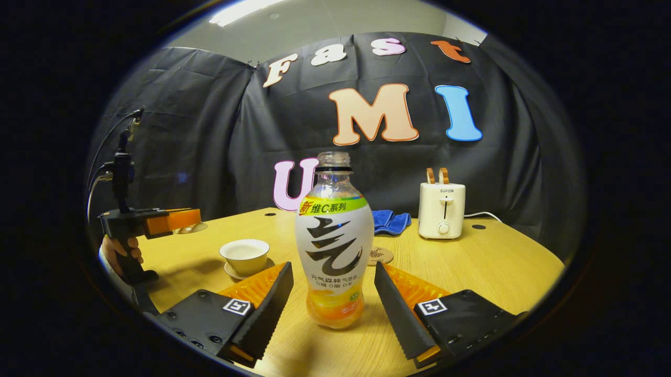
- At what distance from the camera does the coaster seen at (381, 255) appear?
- roughly 0.347 m
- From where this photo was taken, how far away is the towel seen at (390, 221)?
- roughly 0.583 m
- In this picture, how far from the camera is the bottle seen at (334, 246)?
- roughly 0.110 m
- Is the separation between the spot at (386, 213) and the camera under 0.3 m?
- no
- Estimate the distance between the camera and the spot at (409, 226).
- roughly 0.561 m
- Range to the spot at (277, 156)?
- roughly 0.898 m
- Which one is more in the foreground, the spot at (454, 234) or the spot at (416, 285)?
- the spot at (416, 285)
